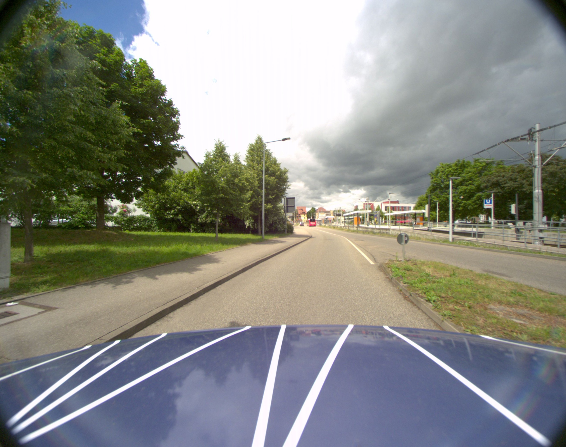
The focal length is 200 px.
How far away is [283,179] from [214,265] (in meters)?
14.4

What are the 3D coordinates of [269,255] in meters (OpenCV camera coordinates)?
(-0.74, 1.45, 9.86)

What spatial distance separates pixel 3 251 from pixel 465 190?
46.1 metres

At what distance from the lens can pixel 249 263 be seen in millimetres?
7816

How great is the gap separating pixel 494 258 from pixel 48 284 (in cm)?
1452

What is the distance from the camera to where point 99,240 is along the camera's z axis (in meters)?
10.6

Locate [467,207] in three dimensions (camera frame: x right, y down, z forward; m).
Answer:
(34.16, -3.50, 37.07)

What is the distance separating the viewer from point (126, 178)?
1416cm

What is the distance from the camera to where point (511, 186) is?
23.9 m

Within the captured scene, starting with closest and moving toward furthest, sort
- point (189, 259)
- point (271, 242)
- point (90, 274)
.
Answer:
point (90, 274) < point (189, 259) < point (271, 242)

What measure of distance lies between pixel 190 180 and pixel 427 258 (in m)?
23.5

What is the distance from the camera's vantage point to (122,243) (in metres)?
10.5

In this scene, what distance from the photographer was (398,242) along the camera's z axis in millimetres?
6918

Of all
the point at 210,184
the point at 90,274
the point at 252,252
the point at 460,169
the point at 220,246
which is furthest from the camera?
the point at 460,169

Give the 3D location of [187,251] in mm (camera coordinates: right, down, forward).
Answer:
(-4470, 1194, 9196)

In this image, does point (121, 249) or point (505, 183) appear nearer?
point (121, 249)

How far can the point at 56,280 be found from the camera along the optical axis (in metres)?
4.85

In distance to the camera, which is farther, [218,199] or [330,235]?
[330,235]

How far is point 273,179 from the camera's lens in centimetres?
1814

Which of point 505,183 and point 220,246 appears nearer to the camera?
point 220,246

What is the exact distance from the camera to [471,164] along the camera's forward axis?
3414cm

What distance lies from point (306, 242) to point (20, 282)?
47.7 feet

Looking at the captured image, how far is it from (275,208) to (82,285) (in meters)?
16.4
